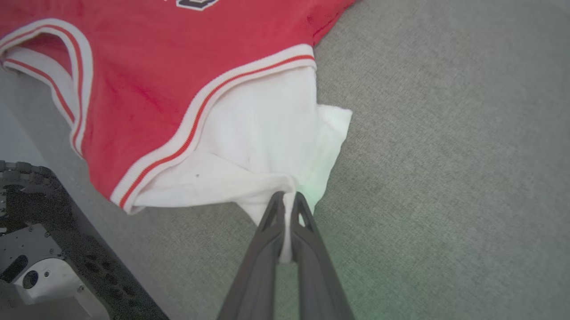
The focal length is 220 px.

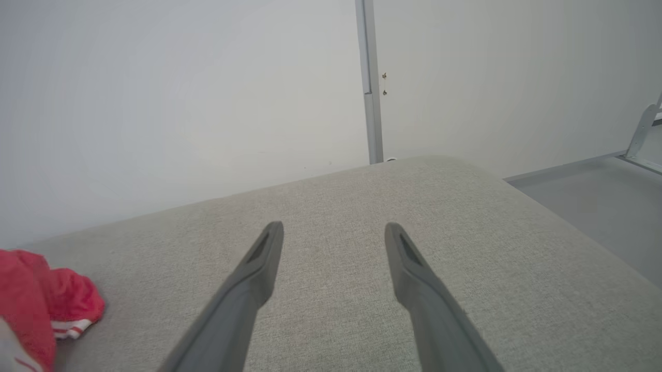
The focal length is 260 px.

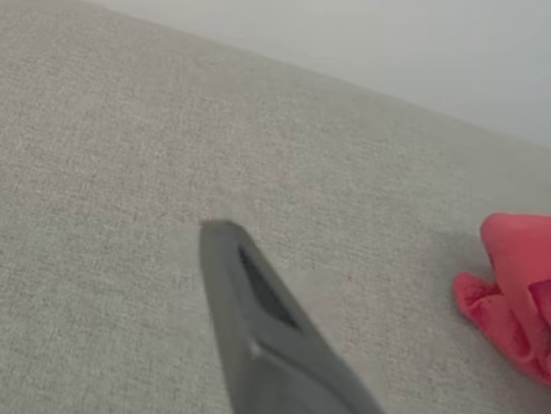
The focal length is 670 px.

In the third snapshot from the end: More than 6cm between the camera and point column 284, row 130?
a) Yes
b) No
a) Yes

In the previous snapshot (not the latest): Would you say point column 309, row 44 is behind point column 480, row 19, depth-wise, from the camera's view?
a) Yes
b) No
b) No

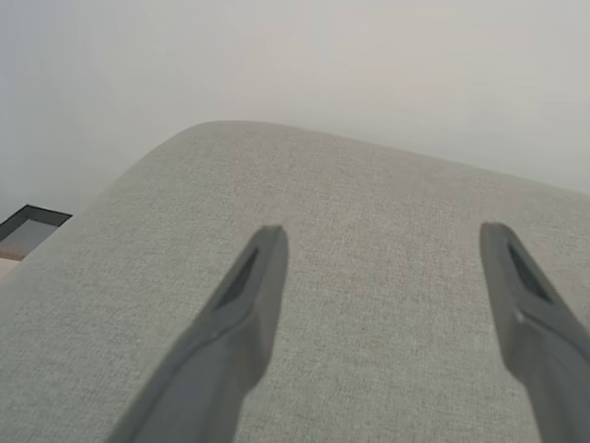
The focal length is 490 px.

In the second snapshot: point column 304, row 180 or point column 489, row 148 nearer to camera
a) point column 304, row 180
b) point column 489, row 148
a) point column 304, row 180

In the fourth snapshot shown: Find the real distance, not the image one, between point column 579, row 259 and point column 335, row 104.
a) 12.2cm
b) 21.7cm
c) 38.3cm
c) 38.3cm

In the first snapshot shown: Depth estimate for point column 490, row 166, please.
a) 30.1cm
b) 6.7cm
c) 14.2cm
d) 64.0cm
c) 14.2cm

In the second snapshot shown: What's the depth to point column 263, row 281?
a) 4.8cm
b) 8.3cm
b) 8.3cm

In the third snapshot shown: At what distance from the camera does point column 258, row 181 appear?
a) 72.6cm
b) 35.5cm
b) 35.5cm

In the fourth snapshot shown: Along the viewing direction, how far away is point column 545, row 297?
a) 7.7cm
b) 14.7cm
a) 7.7cm

